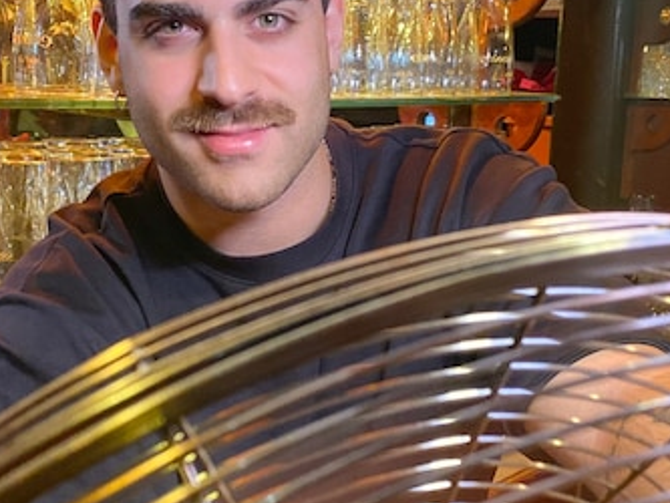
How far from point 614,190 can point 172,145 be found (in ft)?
5.85

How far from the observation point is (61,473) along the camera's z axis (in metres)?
0.28

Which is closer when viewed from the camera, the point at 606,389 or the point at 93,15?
the point at 606,389

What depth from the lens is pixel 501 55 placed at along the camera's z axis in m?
2.50

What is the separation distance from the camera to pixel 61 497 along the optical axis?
21.4 inches

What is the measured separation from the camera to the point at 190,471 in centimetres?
34

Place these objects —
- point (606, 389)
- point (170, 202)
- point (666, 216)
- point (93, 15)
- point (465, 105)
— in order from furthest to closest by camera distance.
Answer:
1. point (465, 105)
2. point (93, 15)
3. point (170, 202)
4. point (606, 389)
5. point (666, 216)

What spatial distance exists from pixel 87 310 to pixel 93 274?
55 mm

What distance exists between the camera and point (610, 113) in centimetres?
277

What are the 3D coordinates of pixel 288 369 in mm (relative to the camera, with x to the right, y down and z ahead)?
(-10, 26, 286)

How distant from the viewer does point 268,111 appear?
1185 millimetres

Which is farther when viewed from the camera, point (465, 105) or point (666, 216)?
point (465, 105)

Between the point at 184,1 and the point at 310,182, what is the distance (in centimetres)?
22

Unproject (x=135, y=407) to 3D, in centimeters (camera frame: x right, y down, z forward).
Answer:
(-4, 4, 29)

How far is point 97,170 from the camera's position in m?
1.76

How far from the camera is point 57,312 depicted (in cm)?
110

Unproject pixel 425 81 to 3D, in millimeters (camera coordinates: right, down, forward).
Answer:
(162, -302, 2315)

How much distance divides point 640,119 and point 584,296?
261cm

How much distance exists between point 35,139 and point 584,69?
4.38ft

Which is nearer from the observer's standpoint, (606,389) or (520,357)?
(520,357)

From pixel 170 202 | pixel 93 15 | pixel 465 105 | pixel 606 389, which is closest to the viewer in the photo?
pixel 606 389

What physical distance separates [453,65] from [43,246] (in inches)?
50.9

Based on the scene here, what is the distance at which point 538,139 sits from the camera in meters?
2.88
